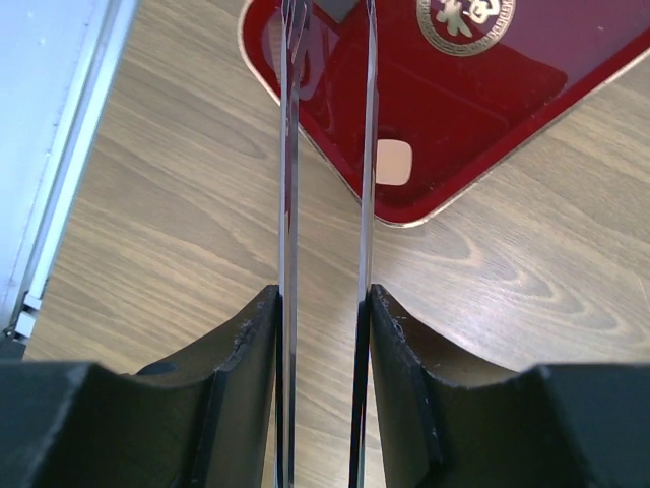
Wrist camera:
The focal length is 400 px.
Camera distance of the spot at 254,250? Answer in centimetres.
Close to 28.7 cm.

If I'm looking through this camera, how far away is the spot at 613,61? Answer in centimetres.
It's roughly 22.7 cm from the lens.

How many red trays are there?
One

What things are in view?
Red tray, pale blue-white object, wooden surface, gripper

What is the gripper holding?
The gripper doesn't appear to be holding anything.

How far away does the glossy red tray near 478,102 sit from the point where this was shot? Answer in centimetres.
Estimated at 24.6 cm.

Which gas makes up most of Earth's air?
Nitrogen

